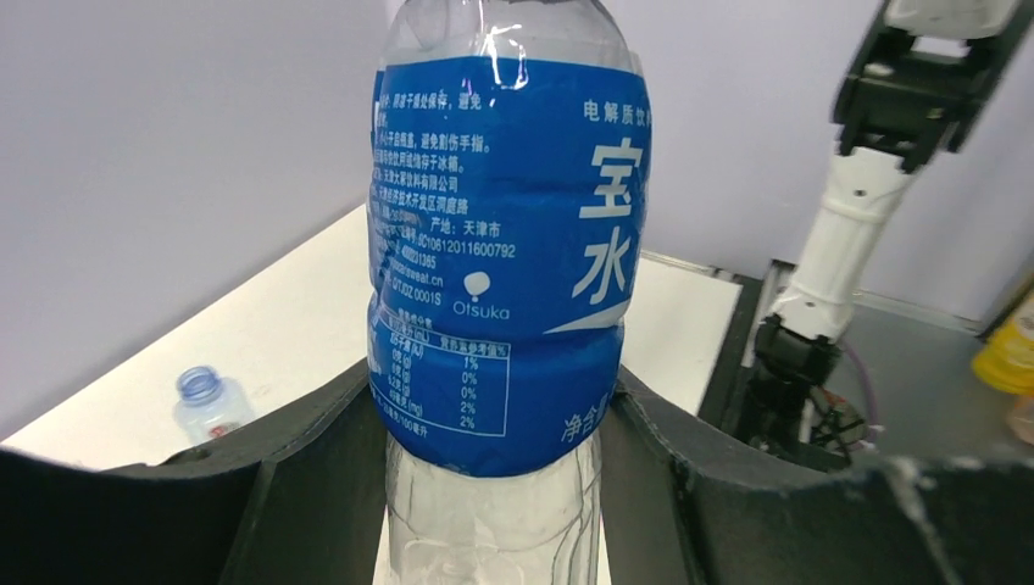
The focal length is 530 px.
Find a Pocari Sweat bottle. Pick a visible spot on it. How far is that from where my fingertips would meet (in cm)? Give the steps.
Where the fingertips would meet: pixel (495, 359), depth: about 14.9 cm
Pocari Sweat bottle: pixel (511, 137), depth: about 7.6 cm
Forward = object depth - fingertip depth = 7.6 - 14.9 = -7.3 cm
Right of the fingertips: about 0.5 cm
Down from the fingertips: about -4.0 cm
Straight-line distance = sqrt(forward^2 + right^2 + down^2) = sqrt((-7.3)^2 + 0.5^2 + (-4.0)^2) = 8.3 cm
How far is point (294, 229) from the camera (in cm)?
91.2
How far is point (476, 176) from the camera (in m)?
0.078
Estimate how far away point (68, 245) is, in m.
0.616
